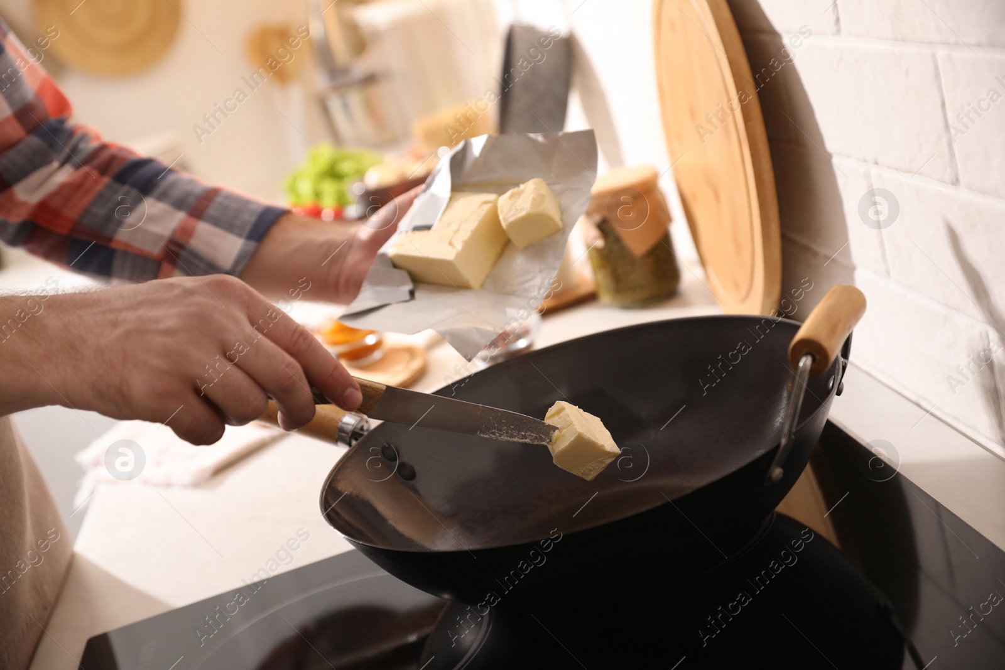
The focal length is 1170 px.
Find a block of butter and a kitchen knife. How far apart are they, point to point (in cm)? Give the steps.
Block of butter: at (455, 243), depth ≈ 77.7 cm
Kitchen knife: at (428, 416), depth ≈ 68.3 cm
Offset across the image ≈ 10.9 cm
Depth offset = 77.7 − 68.3 = 9.4 cm
Straight-line distance = √(offset across the image² + depth offset²) = √(10.9² + 9.4²) = 14.4 cm
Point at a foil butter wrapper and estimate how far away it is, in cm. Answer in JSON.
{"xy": [514, 263], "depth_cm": 80.1}
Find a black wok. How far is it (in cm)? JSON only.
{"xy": [618, 514], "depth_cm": 73.4}
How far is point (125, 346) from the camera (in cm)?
65.8
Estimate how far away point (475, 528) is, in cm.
73.8
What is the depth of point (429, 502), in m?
0.737
